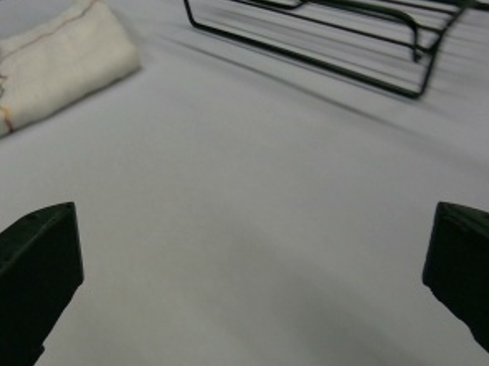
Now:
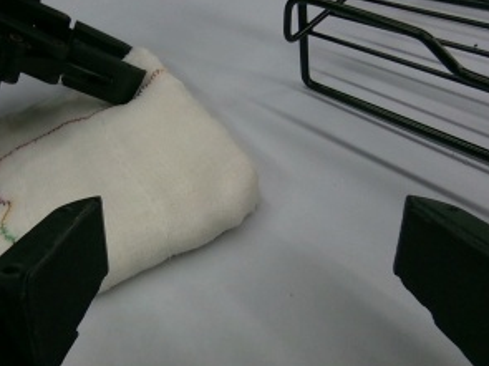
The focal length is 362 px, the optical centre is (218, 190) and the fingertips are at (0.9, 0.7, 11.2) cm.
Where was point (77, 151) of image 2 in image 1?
[47, 52]
